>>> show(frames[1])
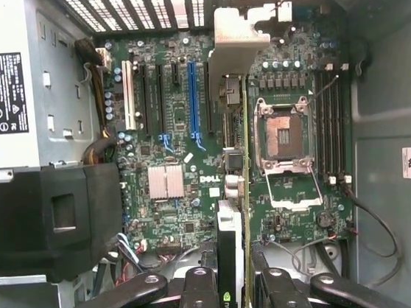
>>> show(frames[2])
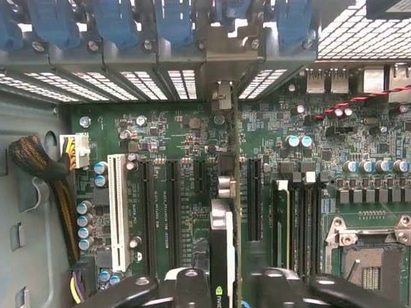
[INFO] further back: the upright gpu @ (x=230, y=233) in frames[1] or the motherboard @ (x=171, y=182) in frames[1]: The motherboard
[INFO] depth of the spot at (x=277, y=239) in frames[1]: 38.4 cm
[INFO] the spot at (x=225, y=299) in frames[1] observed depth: 12.1 cm
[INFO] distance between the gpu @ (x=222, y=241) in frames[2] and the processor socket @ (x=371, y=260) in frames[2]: 15.0 cm
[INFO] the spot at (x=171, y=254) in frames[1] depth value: 38.4 cm
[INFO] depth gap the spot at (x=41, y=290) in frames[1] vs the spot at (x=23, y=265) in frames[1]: 6.5 cm
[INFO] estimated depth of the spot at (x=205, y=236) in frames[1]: 38.6 cm
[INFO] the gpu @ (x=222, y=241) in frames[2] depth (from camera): 14.9 cm
